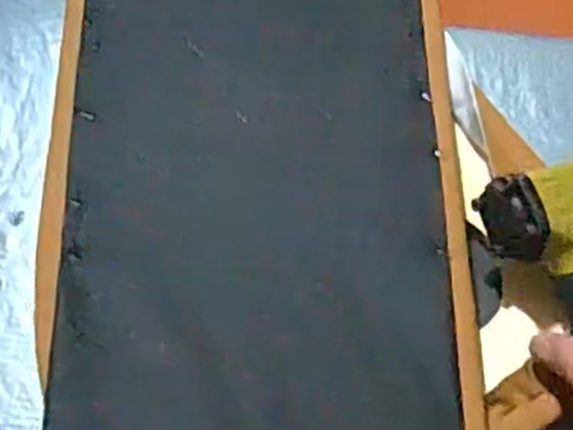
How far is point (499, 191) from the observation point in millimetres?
470

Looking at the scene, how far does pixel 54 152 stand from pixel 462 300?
27.0 cm

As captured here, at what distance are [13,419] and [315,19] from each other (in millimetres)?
322

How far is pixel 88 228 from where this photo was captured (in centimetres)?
50.9

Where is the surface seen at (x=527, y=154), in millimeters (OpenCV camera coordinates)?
(159, -40, 534)

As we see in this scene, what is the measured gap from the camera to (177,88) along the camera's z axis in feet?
1.810

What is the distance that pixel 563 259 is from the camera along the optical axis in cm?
46.2

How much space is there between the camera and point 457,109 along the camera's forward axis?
0.552 meters

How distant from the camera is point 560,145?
1.874 feet

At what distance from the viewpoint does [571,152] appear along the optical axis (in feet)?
1.863

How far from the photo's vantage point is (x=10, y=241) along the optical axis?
1.849ft

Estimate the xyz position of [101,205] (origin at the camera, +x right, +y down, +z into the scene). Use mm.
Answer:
(-112, -5, 516)

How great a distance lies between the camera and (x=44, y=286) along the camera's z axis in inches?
19.34

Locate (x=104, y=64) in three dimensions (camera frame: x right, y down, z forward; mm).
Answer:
(-118, -98, 559)
